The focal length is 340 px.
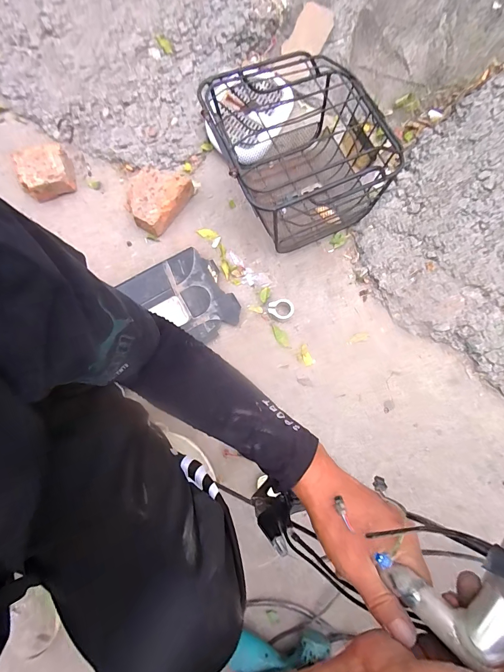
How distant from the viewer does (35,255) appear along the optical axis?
18.2cm

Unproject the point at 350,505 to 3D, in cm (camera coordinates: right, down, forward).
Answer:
(8.5, 14.6, 29.4)

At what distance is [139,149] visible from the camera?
835 mm

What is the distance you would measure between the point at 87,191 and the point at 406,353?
2.702ft

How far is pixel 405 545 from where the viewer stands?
27.4 centimetres

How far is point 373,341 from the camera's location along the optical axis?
0.70m

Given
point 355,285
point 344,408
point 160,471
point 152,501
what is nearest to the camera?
point 152,501

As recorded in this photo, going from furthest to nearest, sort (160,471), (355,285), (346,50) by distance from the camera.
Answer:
(346,50) > (355,285) > (160,471)

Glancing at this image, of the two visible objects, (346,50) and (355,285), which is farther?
(346,50)

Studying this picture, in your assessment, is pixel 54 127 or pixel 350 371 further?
pixel 54 127

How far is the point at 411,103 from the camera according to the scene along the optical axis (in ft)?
2.64

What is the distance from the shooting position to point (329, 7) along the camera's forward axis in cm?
82.9

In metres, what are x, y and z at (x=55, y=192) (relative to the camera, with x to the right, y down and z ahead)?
(-0.467, -0.340, 0.812)

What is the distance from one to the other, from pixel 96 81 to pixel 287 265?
2.200 ft

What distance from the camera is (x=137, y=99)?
2.721 ft

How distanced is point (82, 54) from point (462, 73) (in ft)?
2.97

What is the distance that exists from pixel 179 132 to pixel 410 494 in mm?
931

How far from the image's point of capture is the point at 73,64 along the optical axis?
854 millimetres

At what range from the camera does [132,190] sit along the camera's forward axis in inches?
30.64

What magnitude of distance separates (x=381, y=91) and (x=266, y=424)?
0.89 meters

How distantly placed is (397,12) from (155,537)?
45.14 inches

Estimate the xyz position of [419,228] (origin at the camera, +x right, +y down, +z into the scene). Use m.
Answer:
(0.352, -0.226, 0.720)

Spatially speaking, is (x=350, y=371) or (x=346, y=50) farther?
(x=346, y=50)
